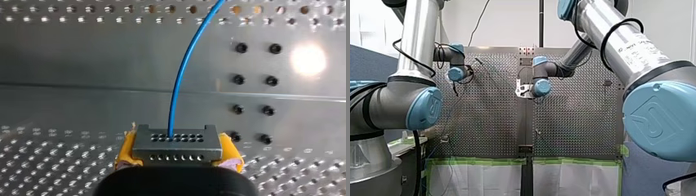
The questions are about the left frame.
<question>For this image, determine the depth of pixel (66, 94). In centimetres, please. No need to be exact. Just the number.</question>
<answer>27</answer>
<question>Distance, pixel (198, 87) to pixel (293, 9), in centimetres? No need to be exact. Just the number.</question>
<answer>11</answer>
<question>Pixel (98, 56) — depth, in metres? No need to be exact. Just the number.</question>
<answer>0.26</answer>
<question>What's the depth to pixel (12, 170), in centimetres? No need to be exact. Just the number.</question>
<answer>31</answer>
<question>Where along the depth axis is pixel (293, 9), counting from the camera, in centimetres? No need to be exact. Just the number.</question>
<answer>22</answer>
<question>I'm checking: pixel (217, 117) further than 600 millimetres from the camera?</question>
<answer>no</answer>
